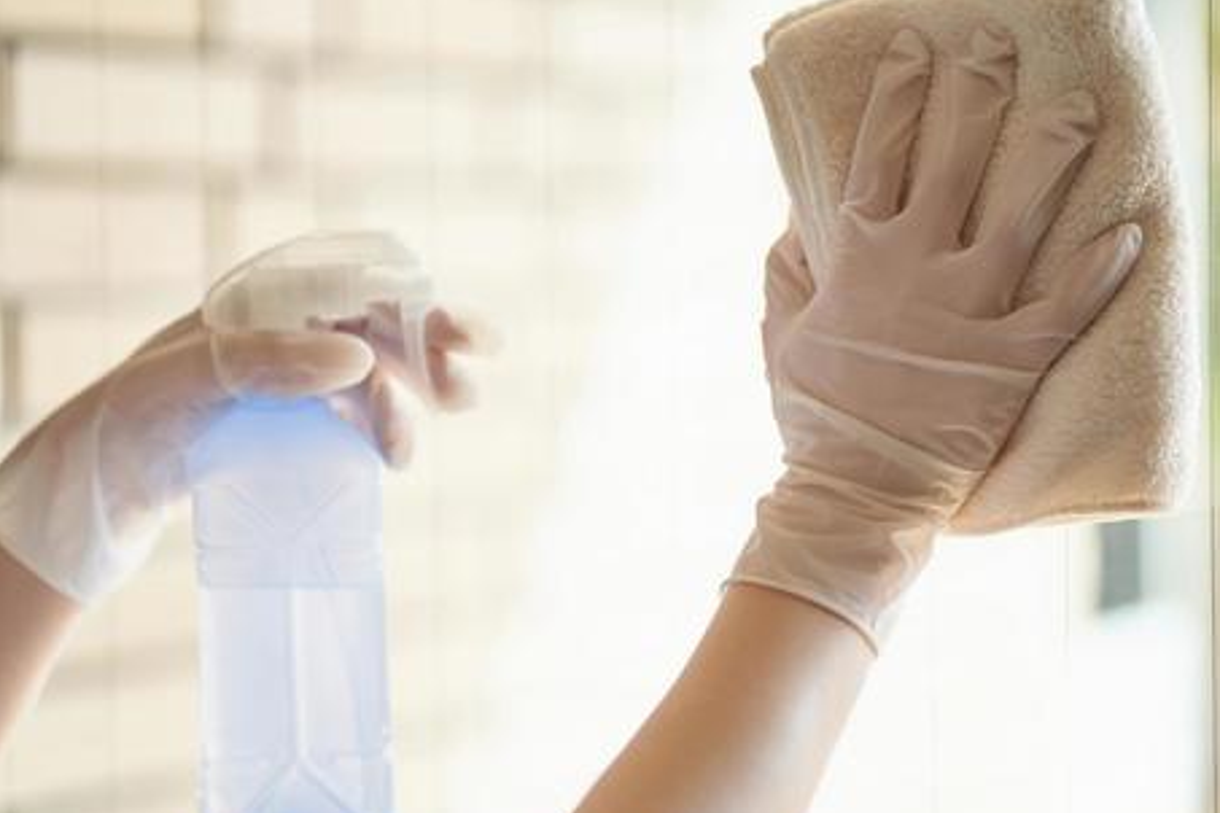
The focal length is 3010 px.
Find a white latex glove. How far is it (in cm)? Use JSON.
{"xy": [919, 332], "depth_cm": 114.8}
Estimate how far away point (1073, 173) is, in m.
1.146
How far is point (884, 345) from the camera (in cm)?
115.0
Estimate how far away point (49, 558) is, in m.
1.137
